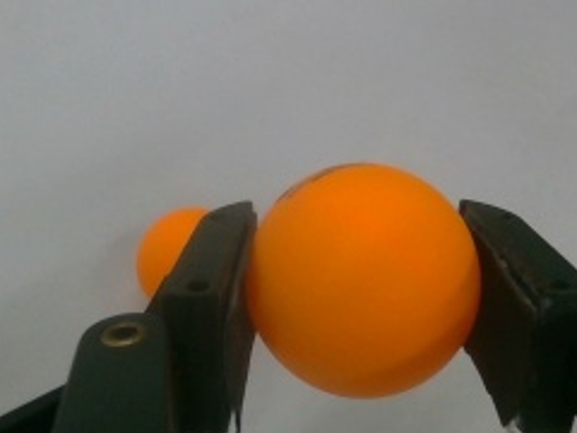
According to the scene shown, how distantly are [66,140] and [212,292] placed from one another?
0.669 feet

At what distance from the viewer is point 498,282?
7.1cm

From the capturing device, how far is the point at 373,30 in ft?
1.060

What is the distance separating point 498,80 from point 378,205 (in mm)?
277

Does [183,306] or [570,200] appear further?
[570,200]

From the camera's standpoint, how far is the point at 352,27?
321 millimetres

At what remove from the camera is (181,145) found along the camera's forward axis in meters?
0.250

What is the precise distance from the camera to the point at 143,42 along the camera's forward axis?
28.8cm

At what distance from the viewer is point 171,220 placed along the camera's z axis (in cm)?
18.4

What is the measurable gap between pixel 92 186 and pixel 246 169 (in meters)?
0.068

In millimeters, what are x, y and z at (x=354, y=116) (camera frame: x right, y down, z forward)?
(35, -53, 277)

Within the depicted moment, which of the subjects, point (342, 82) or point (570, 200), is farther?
point (342, 82)

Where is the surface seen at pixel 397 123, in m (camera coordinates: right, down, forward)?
(0.059, -0.050, 0.278)

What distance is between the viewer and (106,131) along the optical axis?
249mm

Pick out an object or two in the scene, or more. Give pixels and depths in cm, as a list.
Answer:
- orange ball (357,277): 6.9 cm

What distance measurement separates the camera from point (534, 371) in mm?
64

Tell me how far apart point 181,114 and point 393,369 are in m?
0.214
